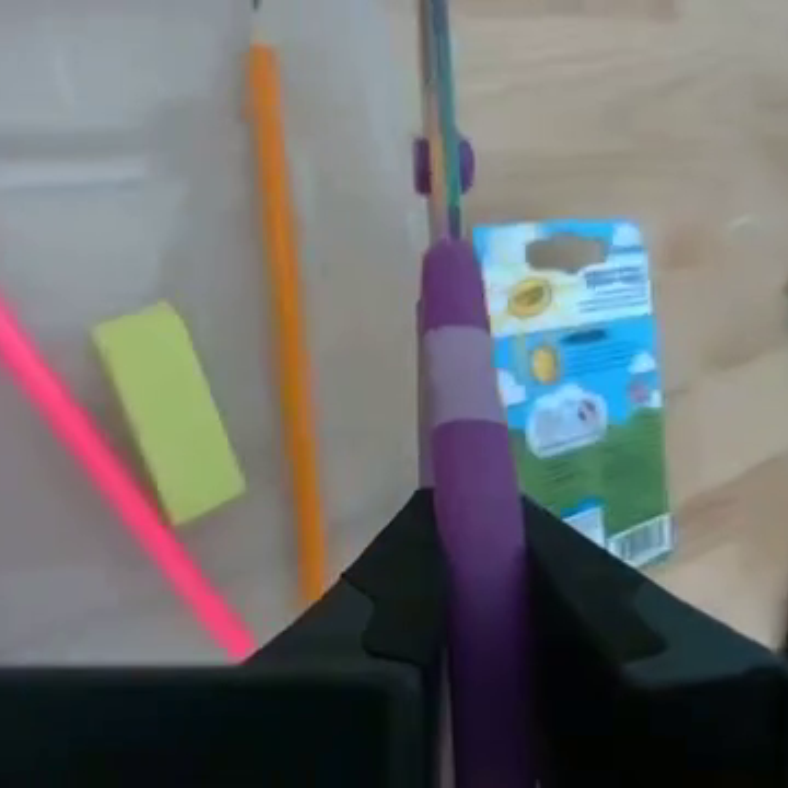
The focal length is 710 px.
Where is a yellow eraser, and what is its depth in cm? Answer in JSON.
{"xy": [143, 340], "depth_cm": 16.2}
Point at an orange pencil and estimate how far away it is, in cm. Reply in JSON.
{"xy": [263, 79], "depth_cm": 17.7}
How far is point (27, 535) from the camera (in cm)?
15.8
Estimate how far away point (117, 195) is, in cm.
16.6
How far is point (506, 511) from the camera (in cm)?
8.5
